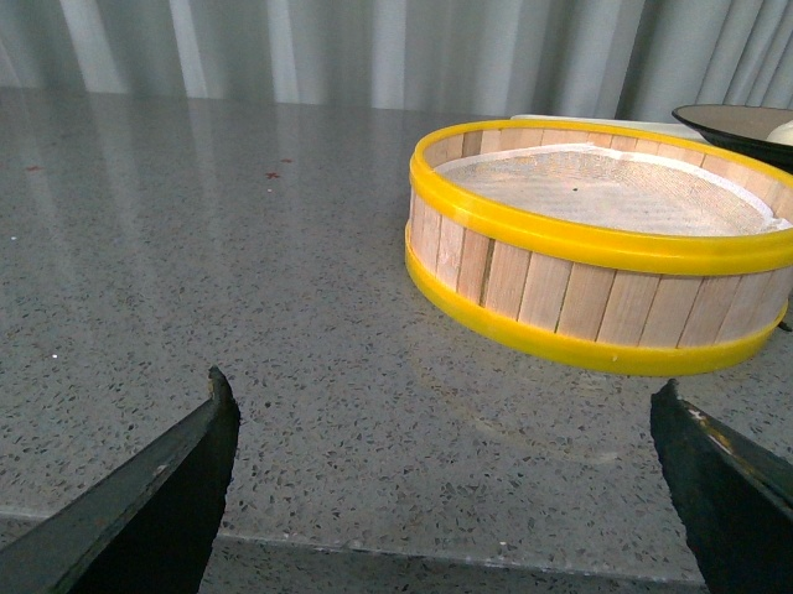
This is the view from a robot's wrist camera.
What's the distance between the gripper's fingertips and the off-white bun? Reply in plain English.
Straight-line range from the fingertips to the off-white bun: 446 mm.
